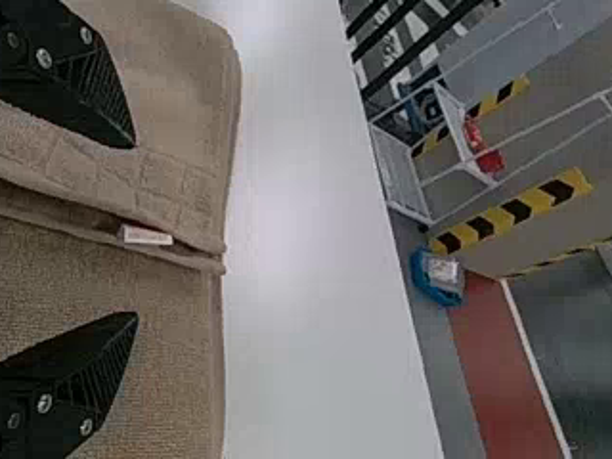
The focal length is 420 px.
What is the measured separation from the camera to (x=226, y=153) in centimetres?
31.0

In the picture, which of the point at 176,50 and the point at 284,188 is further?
the point at 284,188

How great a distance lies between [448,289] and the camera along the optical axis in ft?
6.75

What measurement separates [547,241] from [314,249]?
92.06 inches

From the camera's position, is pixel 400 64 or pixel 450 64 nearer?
pixel 400 64

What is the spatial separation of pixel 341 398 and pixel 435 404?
64.11 inches

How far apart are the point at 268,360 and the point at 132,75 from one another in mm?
224

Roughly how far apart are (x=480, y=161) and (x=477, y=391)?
3.614ft

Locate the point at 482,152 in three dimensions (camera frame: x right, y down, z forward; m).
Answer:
(0.772, -0.339, 1.836)

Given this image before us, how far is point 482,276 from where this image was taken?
271.3 cm

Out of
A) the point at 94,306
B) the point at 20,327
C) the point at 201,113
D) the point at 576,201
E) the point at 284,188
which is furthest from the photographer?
the point at 576,201

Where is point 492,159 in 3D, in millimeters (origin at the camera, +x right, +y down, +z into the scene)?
(882, -332, 1992)

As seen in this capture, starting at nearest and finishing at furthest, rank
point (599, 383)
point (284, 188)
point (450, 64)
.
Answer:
point (284, 188)
point (450, 64)
point (599, 383)

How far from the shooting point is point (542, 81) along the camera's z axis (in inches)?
81.89

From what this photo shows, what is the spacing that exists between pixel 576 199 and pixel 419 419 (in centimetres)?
197.5

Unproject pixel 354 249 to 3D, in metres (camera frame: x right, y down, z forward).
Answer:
(0.049, 0.020, 0.421)

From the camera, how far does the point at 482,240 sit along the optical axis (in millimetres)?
2191

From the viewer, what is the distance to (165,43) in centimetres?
30.9

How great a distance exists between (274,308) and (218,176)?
4.25 inches

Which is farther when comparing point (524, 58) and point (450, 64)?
point (450, 64)

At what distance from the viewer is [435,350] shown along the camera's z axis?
6.335 ft

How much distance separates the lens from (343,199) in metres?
0.45

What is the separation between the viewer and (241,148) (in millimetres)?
378
